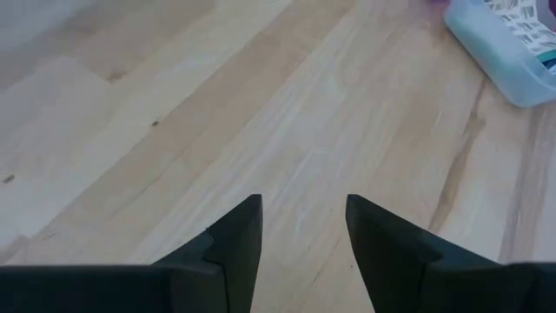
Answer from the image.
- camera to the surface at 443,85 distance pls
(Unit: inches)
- About 9.7 inches.
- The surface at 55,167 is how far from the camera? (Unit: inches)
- About 6.5 inches.
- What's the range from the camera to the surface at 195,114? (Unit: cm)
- About 19.7 centimeters.
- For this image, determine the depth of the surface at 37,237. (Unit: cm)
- About 14.8 centimeters.
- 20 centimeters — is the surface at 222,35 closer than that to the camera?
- No.
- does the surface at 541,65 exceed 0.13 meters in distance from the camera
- Yes.
